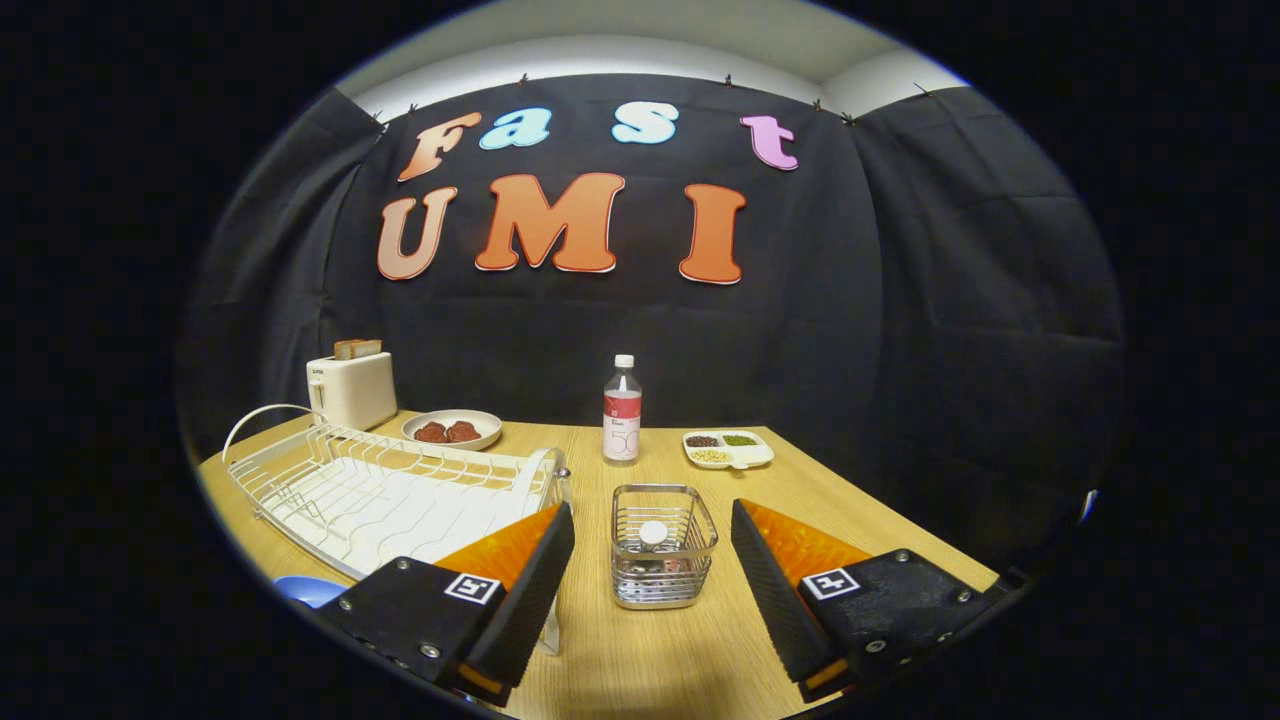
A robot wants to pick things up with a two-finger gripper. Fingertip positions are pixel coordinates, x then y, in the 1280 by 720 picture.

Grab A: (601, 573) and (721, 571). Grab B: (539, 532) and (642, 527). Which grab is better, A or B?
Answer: A

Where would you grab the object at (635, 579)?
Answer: [[601, 564], [717, 568]]

